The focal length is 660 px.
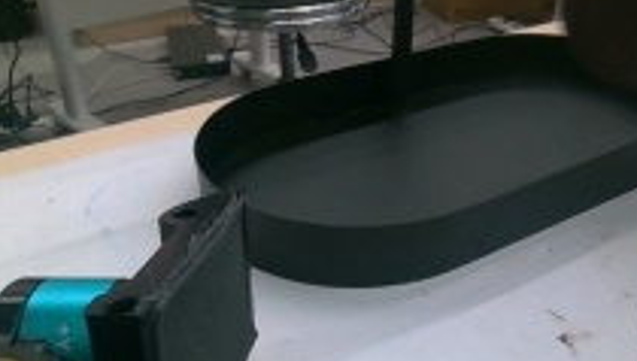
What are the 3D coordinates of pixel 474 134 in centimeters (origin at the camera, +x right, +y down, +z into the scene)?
(9.2, -2.7, 38.1)

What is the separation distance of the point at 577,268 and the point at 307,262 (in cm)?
11.5

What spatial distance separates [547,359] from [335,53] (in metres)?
2.163

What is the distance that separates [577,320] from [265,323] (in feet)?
0.395

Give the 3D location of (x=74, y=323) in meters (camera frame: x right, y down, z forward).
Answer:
(-0.030, 0.018, 0.084)

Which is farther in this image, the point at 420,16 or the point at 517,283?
the point at 420,16

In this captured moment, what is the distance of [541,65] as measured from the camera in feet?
1.450

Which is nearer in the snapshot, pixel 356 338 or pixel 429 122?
pixel 356 338

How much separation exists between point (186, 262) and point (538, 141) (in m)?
0.320

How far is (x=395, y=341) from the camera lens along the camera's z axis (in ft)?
0.782

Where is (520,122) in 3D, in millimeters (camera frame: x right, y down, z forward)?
(123, -35, 393)

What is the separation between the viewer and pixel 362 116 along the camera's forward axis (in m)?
0.394

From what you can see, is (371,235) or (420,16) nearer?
(371,235)

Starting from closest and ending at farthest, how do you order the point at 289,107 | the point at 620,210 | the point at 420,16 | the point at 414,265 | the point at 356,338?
the point at 356,338 < the point at 414,265 < the point at 620,210 < the point at 289,107 < the point at 420,16

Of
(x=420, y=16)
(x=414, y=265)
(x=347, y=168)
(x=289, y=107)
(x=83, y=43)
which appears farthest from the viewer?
(x=420, y=16)

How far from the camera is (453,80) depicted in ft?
1.395

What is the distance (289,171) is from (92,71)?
2064 mm

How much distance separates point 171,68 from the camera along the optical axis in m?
2.258

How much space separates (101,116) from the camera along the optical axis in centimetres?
194.1

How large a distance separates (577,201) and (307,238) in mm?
134

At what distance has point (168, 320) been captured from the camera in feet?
0.258

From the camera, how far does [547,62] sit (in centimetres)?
44.1

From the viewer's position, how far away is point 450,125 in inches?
15.40
